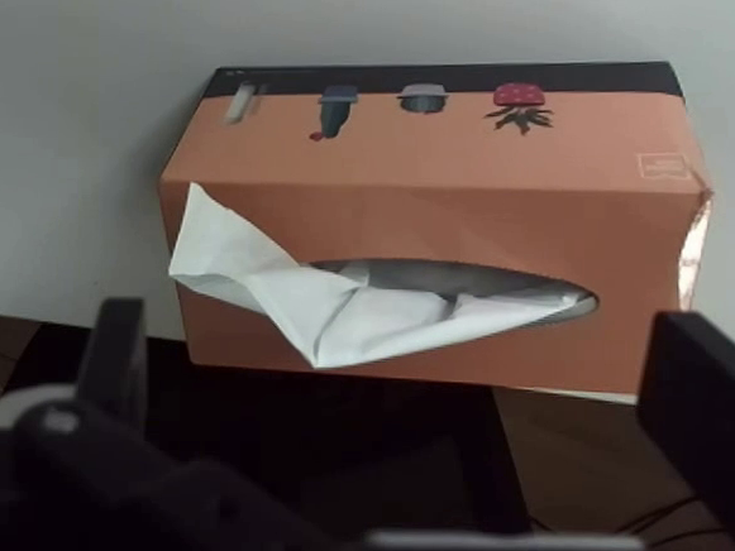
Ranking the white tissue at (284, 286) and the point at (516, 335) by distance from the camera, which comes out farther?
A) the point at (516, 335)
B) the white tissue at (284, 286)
A)
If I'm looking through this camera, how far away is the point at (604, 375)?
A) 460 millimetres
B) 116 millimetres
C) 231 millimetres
A)
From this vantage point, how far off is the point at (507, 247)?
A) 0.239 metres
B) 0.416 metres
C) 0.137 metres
B)
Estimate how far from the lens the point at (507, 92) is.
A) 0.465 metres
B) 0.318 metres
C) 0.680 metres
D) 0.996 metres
A)
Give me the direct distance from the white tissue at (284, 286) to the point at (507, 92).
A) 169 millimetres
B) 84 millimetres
A)
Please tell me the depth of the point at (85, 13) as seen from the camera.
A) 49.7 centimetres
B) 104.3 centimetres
A)
